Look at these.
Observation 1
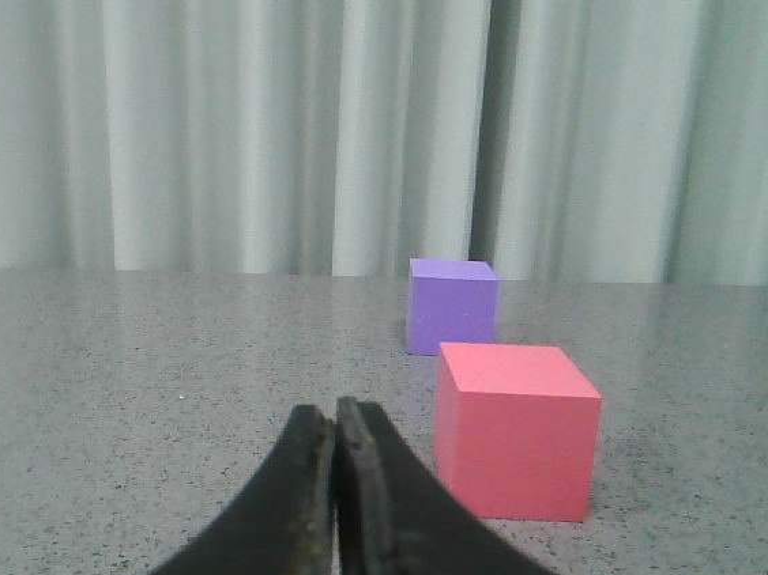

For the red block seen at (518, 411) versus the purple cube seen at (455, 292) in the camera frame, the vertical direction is down.
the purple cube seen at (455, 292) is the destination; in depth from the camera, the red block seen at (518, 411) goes farther
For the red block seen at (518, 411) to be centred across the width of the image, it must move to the left.
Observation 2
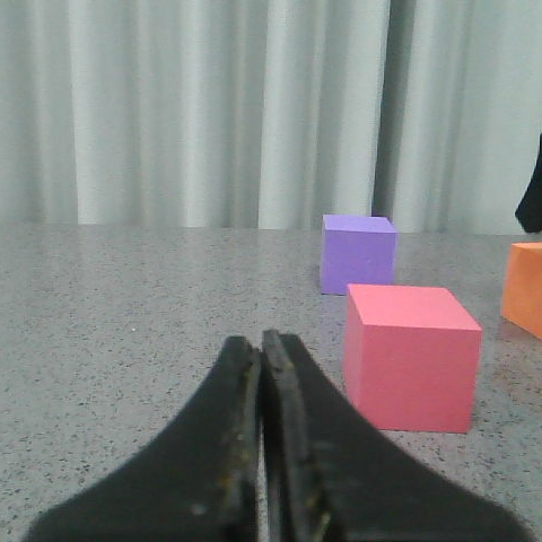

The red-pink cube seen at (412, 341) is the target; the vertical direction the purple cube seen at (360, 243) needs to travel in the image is down.
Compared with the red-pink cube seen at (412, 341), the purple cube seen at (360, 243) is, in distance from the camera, farther.
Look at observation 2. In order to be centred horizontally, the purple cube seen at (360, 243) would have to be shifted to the left.
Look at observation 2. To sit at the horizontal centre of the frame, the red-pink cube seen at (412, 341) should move left.
